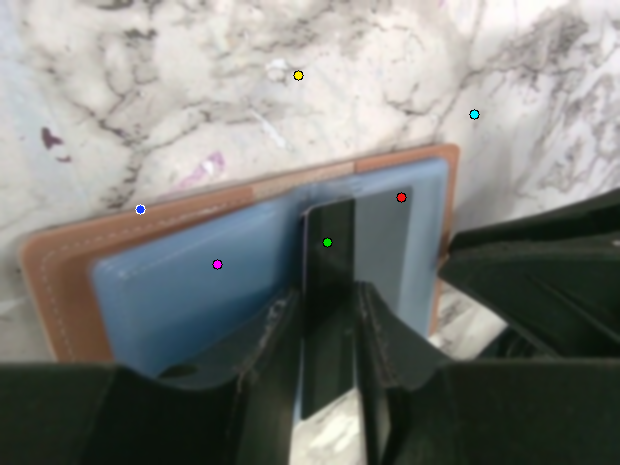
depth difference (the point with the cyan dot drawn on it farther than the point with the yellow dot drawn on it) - 6.5 centimetres
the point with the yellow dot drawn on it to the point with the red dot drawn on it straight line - 6.1 centimetres
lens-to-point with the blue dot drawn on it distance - 11.3 centimetres
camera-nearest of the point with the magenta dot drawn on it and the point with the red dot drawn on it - the point with the magenta dot drawn on it
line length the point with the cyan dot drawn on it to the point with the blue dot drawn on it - 15.6 centimetres
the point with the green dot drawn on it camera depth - 14.1 centimetres
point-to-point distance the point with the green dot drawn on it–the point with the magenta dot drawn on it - 3.7 centimetres
